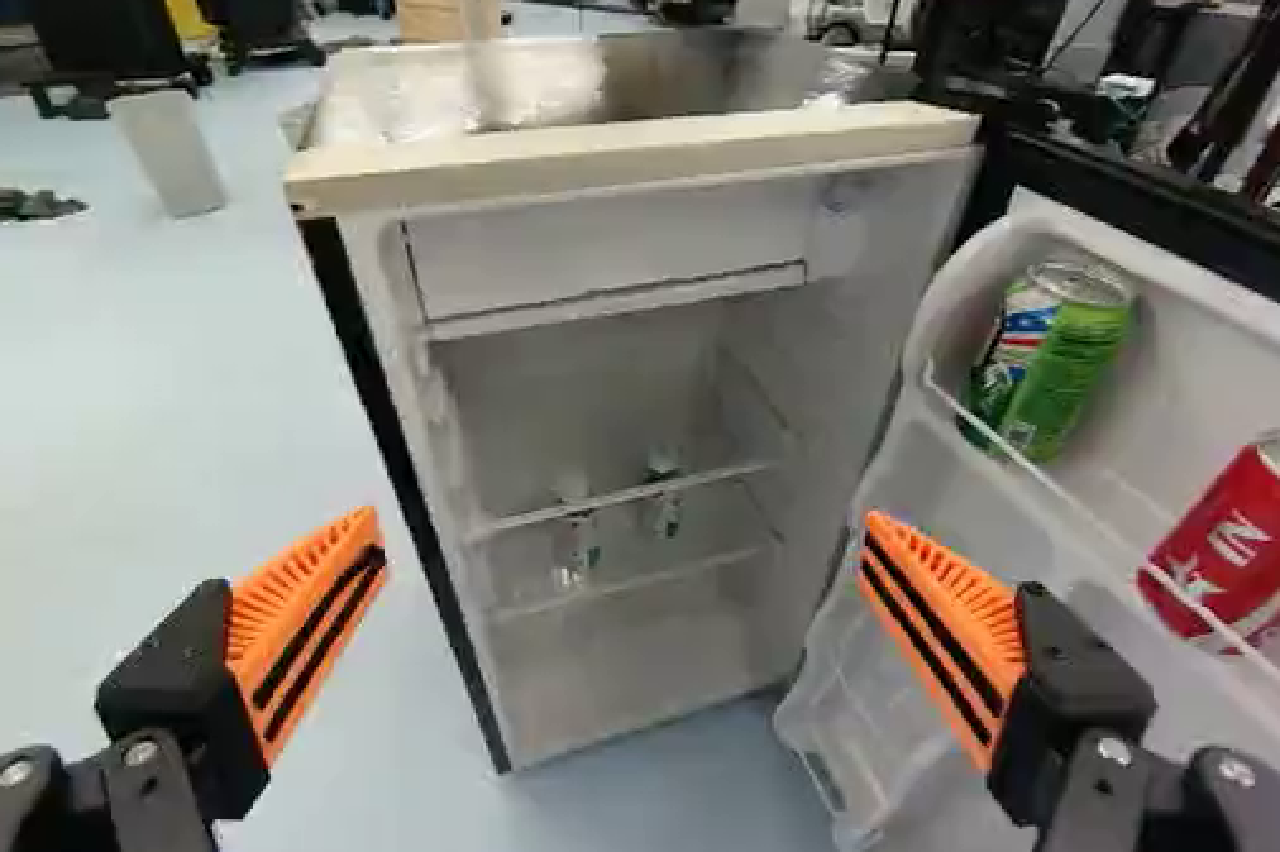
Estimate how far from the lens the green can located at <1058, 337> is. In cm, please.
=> 33.2 cm
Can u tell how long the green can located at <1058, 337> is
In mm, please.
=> 108 mm
